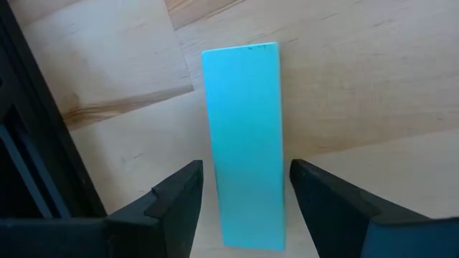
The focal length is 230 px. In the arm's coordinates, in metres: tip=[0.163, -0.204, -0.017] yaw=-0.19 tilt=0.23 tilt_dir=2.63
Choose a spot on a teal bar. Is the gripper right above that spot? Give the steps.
Teal bar: at (242, 136)
Going straight down, the gripper lands at: (252, 171)
Gap right in the picture ≈ -0.002 m
Gap up in the picture ≈ 0.022 m
Picture right, in the arm's axes = (cos(yaw), sin(yaw)) = (cos(-0.19), sin(-0.19)) = (0.982, -0.189)
Picture up, in the arm's axes = (-sin(yaw), cos(yaw)) = (0.189, 0.982)
Move = gap right × picture right + gap up × picture up = -0.002 × (0.982, -0.189) + 0.022 × (0.189, 0.982) = (0.002, 0.022) m
Target = tip + move = (0.163, -0.204) + (0.002, 0.022) = (0.165, -0.182) m
Length of the move = √(0.002² + 0.022²) = 0.022 m
Lined up (within 0.02 m)? 0.022 ≥ 0.02, so no
